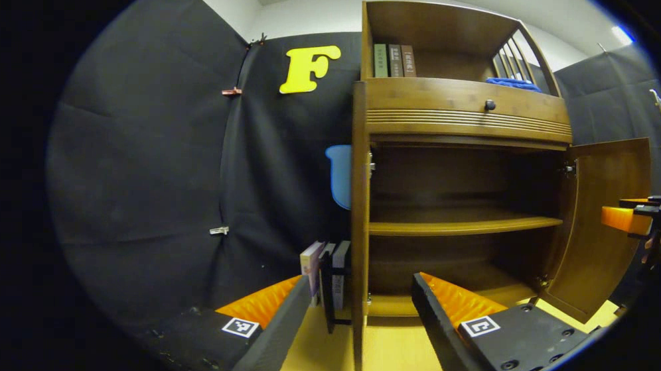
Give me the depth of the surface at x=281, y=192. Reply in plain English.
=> Approximately 94 cm.
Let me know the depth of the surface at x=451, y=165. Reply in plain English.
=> The depth is 71 cm.
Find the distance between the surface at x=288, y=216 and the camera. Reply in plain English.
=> About 94 cm from the camera.
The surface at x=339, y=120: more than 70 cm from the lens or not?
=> Yep.
